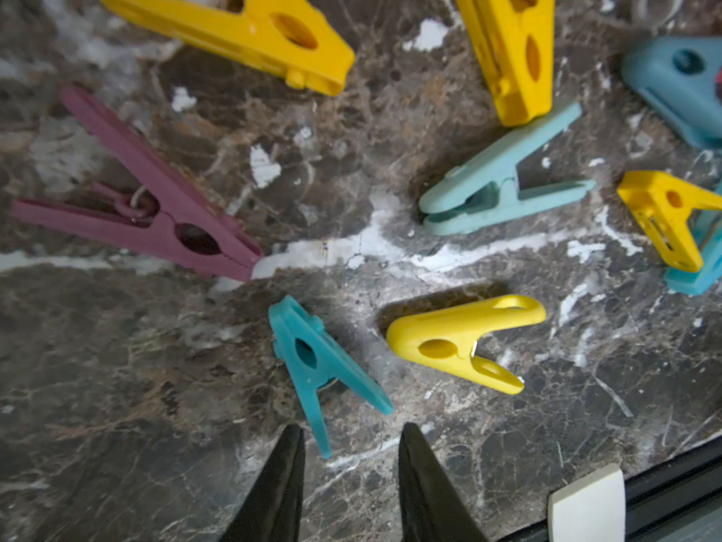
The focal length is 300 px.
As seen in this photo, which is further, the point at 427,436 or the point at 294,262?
the point at 427,436

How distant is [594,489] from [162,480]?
0.21m

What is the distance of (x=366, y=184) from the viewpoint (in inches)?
3.86

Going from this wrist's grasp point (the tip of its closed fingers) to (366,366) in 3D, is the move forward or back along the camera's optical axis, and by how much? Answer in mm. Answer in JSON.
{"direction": "forward", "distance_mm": 19}

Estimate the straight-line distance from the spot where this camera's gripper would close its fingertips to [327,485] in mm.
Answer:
43

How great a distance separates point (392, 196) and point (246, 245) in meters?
0.05

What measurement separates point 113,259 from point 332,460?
0.10 m

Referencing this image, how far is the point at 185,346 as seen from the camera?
0.308 feet

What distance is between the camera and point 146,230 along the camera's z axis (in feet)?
0.24

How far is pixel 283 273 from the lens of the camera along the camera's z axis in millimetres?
97

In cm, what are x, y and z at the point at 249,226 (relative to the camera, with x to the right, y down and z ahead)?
(-3.4, -1.3, 9.1)

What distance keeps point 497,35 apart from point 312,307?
0.09 metres

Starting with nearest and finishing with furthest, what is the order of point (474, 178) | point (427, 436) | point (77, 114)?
point (77, 114)
point (474, 178)
point (427, 436)

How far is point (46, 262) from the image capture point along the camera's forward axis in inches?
3.09

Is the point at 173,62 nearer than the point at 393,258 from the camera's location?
Yes

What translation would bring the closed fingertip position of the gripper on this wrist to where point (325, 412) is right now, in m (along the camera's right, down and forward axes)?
(-0.010, -0.001, 0.019)

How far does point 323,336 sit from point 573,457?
0.16 m

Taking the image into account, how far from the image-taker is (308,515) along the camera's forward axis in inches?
4.89

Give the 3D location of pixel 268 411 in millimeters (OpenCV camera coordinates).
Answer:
(-33, 47, 108)

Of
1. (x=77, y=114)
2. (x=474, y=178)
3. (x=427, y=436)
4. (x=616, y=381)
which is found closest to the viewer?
(x=77, y=114)

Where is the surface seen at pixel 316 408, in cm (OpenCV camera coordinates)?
(-1.5, 4.2, 9.9)

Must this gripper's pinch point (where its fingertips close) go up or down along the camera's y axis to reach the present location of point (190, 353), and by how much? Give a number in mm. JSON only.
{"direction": "up", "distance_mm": 26}

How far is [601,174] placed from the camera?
12.4 centimetres

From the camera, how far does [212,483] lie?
108 millimetres

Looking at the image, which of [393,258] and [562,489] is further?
[562,489]

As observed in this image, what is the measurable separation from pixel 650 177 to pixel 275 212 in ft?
0.45

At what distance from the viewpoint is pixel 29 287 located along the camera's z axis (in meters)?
0.08
